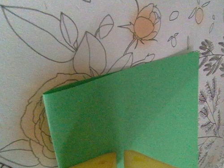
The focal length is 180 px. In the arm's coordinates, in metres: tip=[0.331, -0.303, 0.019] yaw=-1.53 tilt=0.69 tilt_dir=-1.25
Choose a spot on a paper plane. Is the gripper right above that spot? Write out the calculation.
Paper plane: pixel (124, 108)
Where the gripper would land: (117, 157)
Error right in the image ≈ 0.003 m
Error up in the image ≈ 0.029 m
Image right, in the arm's axes = (cos(yaw), sin(yaw)) = (cos(-1.53), sin(-1.53)) = (0.041, -0.999)
Image up, in the arm's axes = (-sin(yaw), cos(yaw)) = (0.999, 0.041)
Move = error right × image right + error up × image up = 0.003 × (0.041, -0.999) + 0.029 × (0.999, 0.041) = (0.029, -0.002) m
New position = tip + move = (0.331, -0.303) + (0.029, -0.002) = (0.360, -0.305) m
Distance to move = √(0.029² + (-0.002)²) = 0.029 m
Lined up (within 0.02 m)? 0.029 ≥ 0.02, so no
